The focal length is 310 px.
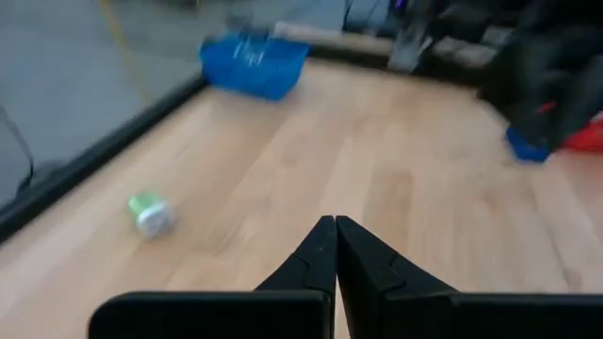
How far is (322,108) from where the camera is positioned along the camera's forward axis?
0.48 m

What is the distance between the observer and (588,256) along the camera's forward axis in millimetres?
290

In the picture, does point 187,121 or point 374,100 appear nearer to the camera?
point 187,121

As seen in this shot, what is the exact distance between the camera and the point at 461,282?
265mm

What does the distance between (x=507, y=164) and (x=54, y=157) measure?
6.499 ft

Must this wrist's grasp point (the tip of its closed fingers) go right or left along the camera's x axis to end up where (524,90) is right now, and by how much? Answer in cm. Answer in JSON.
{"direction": "right", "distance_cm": 14.1}

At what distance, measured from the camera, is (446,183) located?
1.187 ft

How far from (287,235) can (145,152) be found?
221 mm

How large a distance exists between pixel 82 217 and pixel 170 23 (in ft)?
12.32

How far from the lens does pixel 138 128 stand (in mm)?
400

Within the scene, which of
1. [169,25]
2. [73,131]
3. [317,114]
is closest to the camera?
[317,114]

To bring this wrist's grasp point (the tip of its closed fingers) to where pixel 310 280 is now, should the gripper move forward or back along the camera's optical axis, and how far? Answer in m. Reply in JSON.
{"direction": "back", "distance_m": 0.048}

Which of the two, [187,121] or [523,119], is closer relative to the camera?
[523,119]

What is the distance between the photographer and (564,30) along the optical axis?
0.718 ft

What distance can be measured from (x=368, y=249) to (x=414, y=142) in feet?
1.23

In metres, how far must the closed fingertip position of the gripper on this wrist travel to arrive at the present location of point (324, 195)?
0.23

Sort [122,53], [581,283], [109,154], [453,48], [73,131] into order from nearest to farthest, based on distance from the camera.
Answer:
[581,283] < [109,154] < [453,48] < [73,131] < [122,53]

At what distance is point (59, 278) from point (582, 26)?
0.45m

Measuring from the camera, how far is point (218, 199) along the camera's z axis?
327mm

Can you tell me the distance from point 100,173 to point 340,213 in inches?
10.90

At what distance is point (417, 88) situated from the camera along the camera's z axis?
54.9cm

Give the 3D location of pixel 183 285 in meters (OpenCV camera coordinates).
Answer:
(-0.100, 0.093, 0.251)

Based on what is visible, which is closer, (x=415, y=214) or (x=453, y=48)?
(x=415, y=214)

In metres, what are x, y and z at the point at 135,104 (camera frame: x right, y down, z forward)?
(-1.133, -0.462, 2.033)

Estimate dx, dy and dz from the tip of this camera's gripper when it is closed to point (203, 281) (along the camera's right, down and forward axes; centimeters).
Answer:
(-9.4, 7.2, 14.5)

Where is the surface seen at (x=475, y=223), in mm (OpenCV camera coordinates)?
(179, 53, 316)

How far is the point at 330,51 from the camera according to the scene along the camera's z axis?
624 mm
